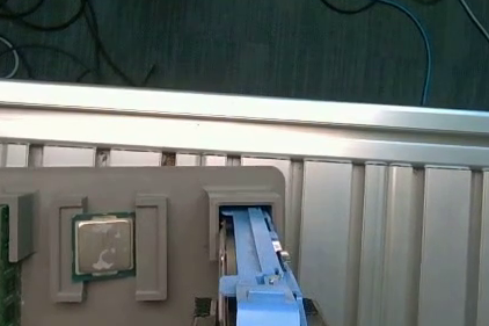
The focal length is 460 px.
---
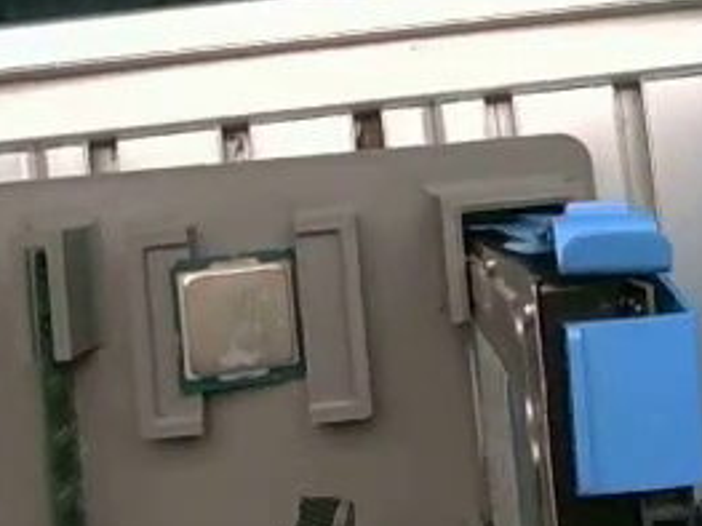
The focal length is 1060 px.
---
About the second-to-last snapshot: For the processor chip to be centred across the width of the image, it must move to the right.
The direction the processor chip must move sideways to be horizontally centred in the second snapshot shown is right.
